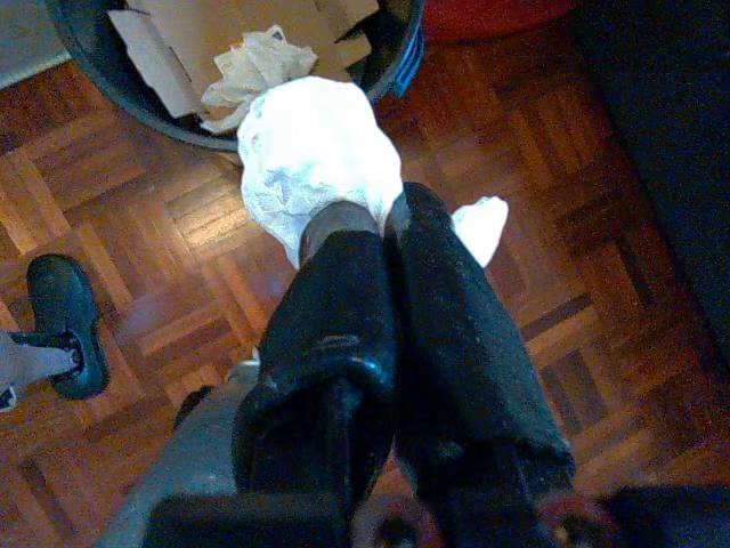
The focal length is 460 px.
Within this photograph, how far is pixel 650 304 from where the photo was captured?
2.259ft

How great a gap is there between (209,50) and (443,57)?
1.060 feet

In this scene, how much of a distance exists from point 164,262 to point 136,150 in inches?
5.95

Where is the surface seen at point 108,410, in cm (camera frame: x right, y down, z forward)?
(-35.0, 19.5, 64.1)

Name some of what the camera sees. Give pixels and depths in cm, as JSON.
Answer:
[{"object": "parquet floor", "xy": [137, 228], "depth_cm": 61.7}, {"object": "crumpled white tissue", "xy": [314, 161], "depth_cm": 8.7}]

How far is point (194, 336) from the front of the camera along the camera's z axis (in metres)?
0.640

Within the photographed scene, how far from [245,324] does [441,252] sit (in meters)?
0.609

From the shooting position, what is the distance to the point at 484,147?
25.30 inches

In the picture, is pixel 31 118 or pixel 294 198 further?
pixel 31 118

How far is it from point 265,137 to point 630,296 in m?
0.736

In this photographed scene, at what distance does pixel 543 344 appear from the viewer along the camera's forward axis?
685 mm

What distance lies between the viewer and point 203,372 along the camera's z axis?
2.122 feet

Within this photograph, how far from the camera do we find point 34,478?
0.641m

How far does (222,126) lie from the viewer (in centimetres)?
43.0

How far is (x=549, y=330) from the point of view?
682mm

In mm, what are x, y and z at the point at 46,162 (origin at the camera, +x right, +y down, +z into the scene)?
(-408, -140, 599)

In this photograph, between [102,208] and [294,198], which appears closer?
[294,198]
